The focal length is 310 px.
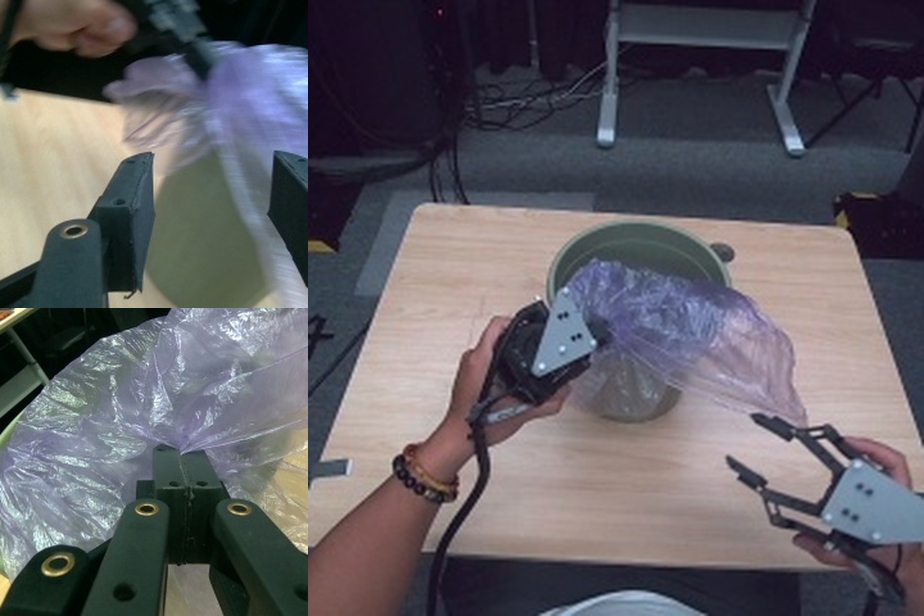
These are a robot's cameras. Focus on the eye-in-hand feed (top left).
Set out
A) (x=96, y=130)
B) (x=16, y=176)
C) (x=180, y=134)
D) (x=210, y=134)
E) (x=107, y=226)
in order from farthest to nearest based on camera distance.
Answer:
(x=96, y=130) > (x=16, y=176) > (x=180, y=134) > (x=210, y=134) > (x=107, y=226)

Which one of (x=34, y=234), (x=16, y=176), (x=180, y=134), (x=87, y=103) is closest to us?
(x=180, y=134)

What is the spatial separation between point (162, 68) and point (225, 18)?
1.433 m

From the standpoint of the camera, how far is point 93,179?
44.0 cm

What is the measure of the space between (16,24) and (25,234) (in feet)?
0.656

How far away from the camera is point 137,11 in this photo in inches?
8.45

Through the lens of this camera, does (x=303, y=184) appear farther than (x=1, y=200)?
No

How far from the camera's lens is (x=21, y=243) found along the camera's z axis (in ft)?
1.036

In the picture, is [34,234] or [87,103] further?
[87,103]

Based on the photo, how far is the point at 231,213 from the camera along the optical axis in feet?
0.783

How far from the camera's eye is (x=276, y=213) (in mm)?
100

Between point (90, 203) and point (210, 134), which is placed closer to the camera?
point (210, 134)

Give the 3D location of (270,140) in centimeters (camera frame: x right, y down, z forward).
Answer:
(7.5, -0.9, 19.0)

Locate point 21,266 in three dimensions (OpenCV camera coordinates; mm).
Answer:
(-122, 105, 297)

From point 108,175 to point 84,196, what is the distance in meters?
0.064

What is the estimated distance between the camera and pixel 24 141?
44.9cm

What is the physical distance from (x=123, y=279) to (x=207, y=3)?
158.2 cm

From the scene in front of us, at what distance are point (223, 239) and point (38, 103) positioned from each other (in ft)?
1.383

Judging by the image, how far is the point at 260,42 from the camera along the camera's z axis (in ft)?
4.939

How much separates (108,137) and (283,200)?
0.474 metres

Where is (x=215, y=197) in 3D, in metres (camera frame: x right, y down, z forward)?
(0.050, 0.035, 0.243)

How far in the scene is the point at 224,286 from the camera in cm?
28.1

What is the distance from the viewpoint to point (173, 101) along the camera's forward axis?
256 mm
